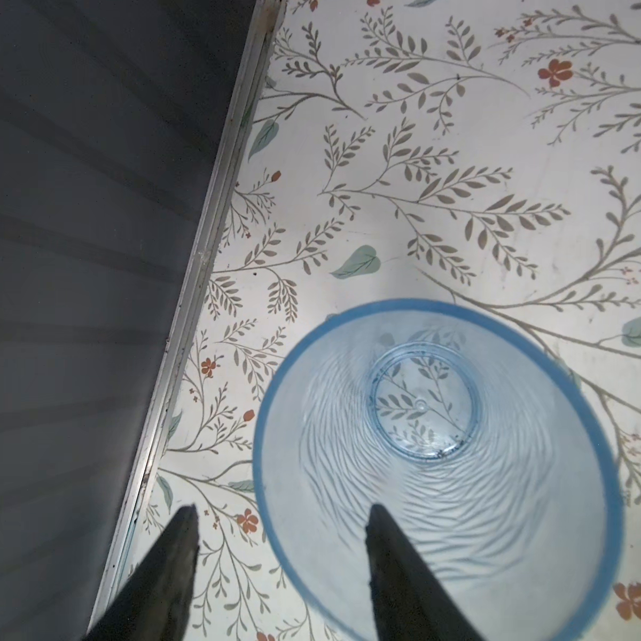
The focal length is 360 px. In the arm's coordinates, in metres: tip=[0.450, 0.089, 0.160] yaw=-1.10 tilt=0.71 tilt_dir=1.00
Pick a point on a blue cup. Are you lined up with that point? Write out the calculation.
Blue cup: pixel (431, 444)
Spot straight below the gripper: (287, 516)
Gap right in the image ≈ 0.037 m
Gap up in the image ≈ -0.002 m
Image right, in the arm's axes = (cos(yaw), sin(yaw)) = (cos(-1.10), sin(-1.10)) = (0.454, -0.891)
Image up, in the arm's axes = (-sin(yaw), cos(yaw)) = (0.891, 0.454)
Move = gap right × image right + gap up × image up = 0.037 × (0.454, -0.891) + (-0.002) × (0.891, 0.454) = (0.015, -0.034) m
New position = tip + move = (0.450, 0.089) + (0.015, -0.034) = (0.465, 0.055) m
Distance to move = √(0.015² + (-0.034)²) = 0.037 m
Lined up (within 0.02 m)? 0.037 ≥ 0.02, so no
